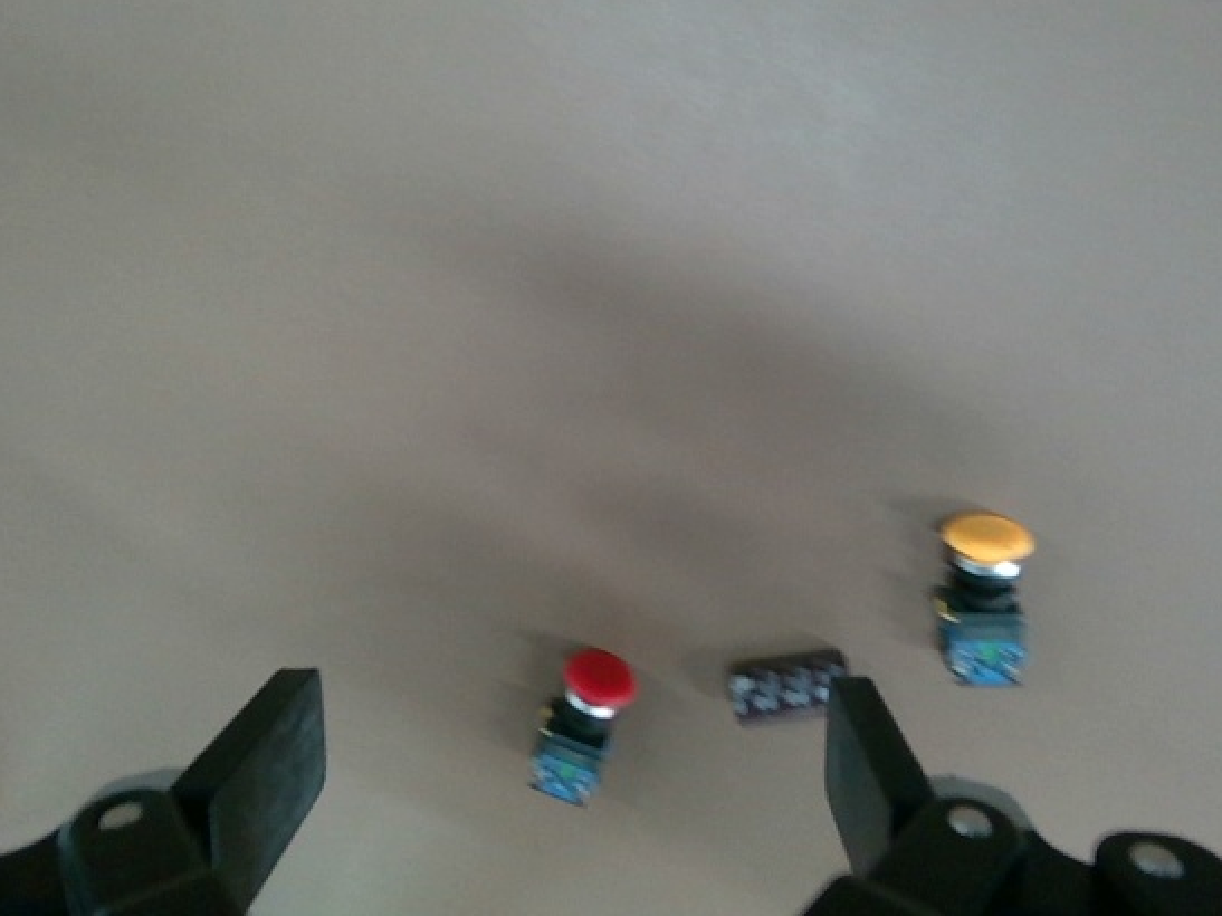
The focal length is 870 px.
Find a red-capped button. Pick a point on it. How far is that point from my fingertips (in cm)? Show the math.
Where the fingertips would meet: at (583, 698), depth ≈ 16.4 cm
Red-capped button: at (597, 675), depth ≈ 45.8 cm
Forward = object depth − fingertip depth = 45.8 − 16.4 = 29.4 cm
Right of the fingertips ≈ -1.2 cm
Down from the fingertips ≈ 9.6 cm
Total distance = √(forward² + right² + down²) = √(29.4² + (-1.2)² + 9.6²) = 31.0 cm
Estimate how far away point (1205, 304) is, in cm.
39.9
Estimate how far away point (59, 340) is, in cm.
46.9
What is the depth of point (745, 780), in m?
0.48
